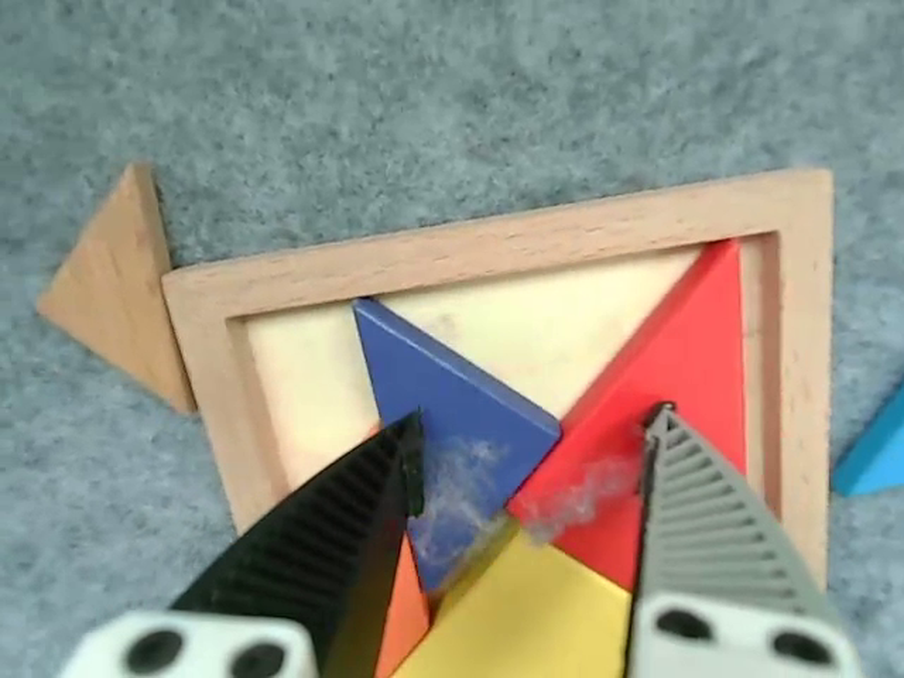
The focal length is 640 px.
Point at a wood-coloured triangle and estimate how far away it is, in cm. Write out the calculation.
Position in the image: (102, 297)
Edge pixels: (38, 308), (160, 287)
Apparent size = √((160 − 38)² + (308 − 287)²) = 124 px
True size ≈ 2.4 cm
Distance from the camera = focal length × true size ÷ apparent size = 640 × 2.4 ÷ 124 = 12.4 cm
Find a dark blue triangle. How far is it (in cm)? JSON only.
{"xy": [488, 437], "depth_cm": 12.5}
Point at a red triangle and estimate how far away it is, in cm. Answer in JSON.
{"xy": [682, 359], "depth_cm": 12.0}
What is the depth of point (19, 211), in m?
0.123
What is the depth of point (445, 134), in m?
0.117
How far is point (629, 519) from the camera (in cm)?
12.8
